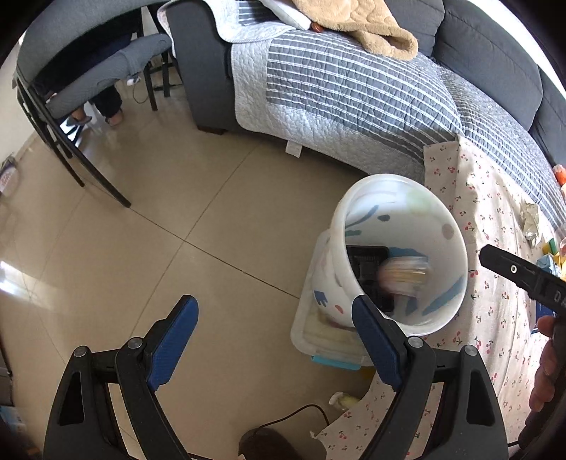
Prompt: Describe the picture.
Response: A robot's black gripper fingers reach into a living room with a tiled floor, a white tub holding a few items, a covered sofa and a patterned cloth on the right.

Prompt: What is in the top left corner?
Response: a dark chair

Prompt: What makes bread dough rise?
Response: yeast

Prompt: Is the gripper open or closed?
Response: The gripper is open.

Prompt: From the viewpoint of this shot, is the striped quilted sofa at (x=353, y=88) under 200 millimetres away?
Response: no

